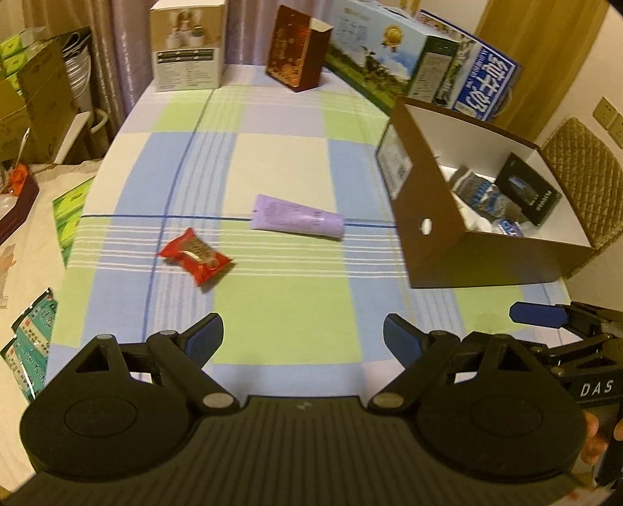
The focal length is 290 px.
(1) What is the depth separation between the surface at x=110, y=298 and the surface at x=212, y=13, the farther of the two? Reply in plain English.
Solution: 9.7 cm, approximately.
(2) What is the depth separation between the surface at x=152, y=279 and the surface at x=115, y=179, the farther of the two? Reply in plain English.
Solution: 6.0 cm, approximately.
(3) What is the depth separation between the surface at x=293, y=373 and the surface at x=59, y=241, the farther of the two? Reply in plain English.
Solution: 19.4 cm, approximately.
(4) please estimate depth for the surface at x=228, y=304
Reply in plain English.
Solution: Somewhere near 28.7 cm.
(5) Straight-line distance, the surface at x=152, y=279 to the surface at x=228, y=304? Reply in plain English.
Solution: Best guess: 9.0 cm.
(6) Now find how far the surface at x=110, y=298 is from the surface at x=212, y=13. Reply in plain English.
Solution: Approximately 46.8 cm.
(7) The surface at x=293, y=373 and the surface at x=59, y=241: distance? Reply in plain English.
Solution: Straight line: 56.0 cm.
